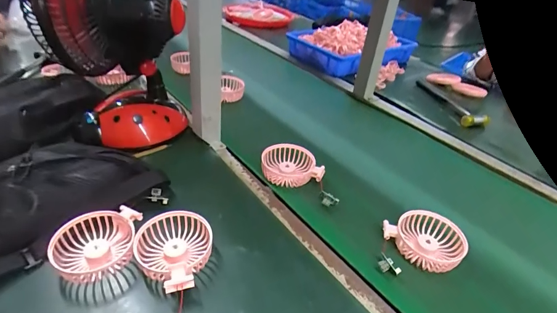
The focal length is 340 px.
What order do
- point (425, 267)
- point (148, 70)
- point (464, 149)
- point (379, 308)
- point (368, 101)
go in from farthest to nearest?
1. point (368, 101)
2. point (464, 149)
3. point (148, 70)
4. point (425, 267)
5. point (379, 308)

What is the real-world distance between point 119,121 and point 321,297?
436mm

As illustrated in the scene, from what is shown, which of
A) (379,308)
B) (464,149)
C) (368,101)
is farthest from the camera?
(368,101)

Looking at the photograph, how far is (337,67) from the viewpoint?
0.95m

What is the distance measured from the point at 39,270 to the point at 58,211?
0.09 m

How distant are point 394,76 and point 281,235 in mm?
682

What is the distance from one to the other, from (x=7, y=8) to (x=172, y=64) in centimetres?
66.8

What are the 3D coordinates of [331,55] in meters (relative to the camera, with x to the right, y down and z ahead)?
(0.139, -0.268, 0.906)

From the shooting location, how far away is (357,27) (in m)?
1.03

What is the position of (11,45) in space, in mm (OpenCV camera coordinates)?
(-756, -316, 965)

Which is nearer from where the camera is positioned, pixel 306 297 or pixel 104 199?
pixel 306 297

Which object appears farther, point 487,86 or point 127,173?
point 487,86

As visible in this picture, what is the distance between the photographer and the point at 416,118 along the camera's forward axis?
0.77 m

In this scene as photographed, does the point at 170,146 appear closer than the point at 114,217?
No

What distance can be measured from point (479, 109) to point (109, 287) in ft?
3.16

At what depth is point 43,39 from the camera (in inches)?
18.23

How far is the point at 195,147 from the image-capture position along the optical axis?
59.7 centimetres

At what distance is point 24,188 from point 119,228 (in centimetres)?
12.6

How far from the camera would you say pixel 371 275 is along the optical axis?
0.44 m

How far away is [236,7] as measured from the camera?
4.062 feet

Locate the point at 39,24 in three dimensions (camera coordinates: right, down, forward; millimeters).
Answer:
(-324, -180, 462)

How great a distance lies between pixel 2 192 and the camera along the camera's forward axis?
417mm

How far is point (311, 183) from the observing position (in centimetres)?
55.7
